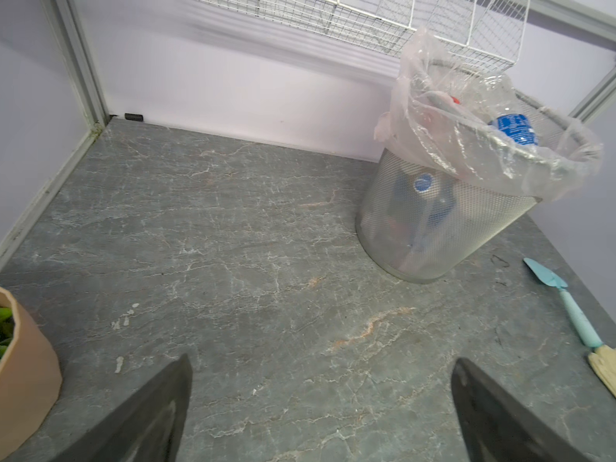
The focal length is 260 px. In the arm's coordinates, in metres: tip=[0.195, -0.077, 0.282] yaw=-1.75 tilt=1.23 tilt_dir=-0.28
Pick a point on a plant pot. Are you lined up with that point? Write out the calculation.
Plant pot: pixel (9, 410)
Spot straight below the gripper: (246, 453)
Error right in the image ≈ -0.193 m
Error up in the image ≈ 0.017 m
Image right, in the arm's axes = (cos(yaw), sin(yaw)) = (cos(-1.75), sin(-1.75)) = (-0.178, -0.984)
Image up, in the arm's axes = (-sin(yaw), cos(yaw)) = (0.984, -0.178)
Move = error right × image right + error up × image up = -0.193 × (-0.178, -0.984) + 0.017 × (0.984, -0.178) = (0.051, 0.187) m
Goal = tip + move = (0.195, -0.077) + (0.051, 0.187) = (0.246, 0.110) m
Length of the move = √(0.051² + 0.187²) = 0.194 m
Lined up (within 0.02 m)? 0.194 ≥ 0.02, so no
